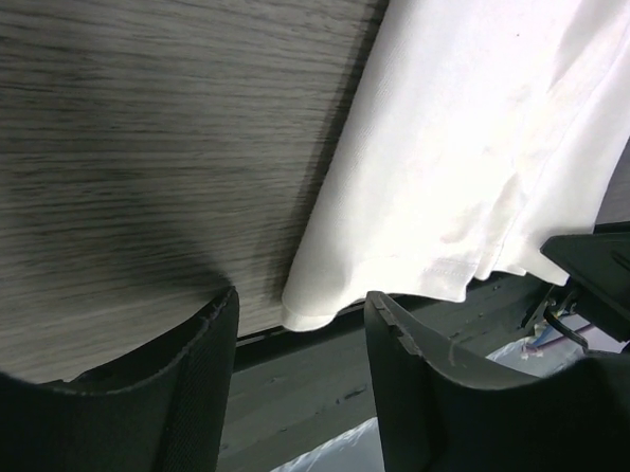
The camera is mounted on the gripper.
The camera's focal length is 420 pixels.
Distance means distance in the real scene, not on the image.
Between point (355, 174) and point (108, 128), the distance is 7.4 cm.
From where the picture was taken, point (106, 47) is about 8.6 cm away.
From the lens, point (313, 290) is about 15.2 cm away.
Point (438, 302) lies at roughly 25.5 cm from the camera.
Point (108, 128) sits 9.5 cm from the camera.
